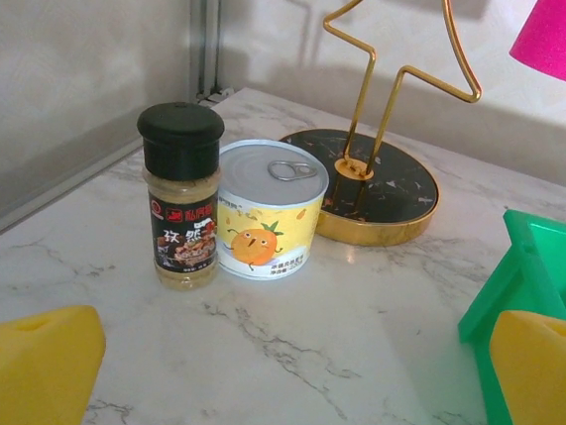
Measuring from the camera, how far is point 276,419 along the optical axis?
18.6 centimetres

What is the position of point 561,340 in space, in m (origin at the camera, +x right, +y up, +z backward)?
(0.054, -0.025, -0.073)

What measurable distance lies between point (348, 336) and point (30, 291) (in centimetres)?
18.5

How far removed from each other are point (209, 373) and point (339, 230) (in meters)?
0.138

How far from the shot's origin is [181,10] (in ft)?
1.461

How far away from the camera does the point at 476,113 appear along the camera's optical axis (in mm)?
442

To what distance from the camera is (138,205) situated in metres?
0.294

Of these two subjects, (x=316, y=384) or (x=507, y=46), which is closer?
(x=316, y=384)

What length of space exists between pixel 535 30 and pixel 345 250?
0.182 meters

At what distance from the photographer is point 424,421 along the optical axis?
195 millimetres

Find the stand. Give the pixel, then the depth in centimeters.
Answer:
[364, 185], 32.4 centimeters

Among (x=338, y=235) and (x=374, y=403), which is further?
(x=338, y=235)

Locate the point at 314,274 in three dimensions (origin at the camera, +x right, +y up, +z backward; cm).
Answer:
(2.2, -4.2, -26.4)

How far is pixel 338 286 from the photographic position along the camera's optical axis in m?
0.259

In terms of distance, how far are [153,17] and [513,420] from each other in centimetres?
44.8

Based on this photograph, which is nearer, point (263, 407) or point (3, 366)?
point (3, 366)

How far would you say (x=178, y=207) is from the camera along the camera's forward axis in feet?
0.658

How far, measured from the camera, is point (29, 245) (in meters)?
0.249
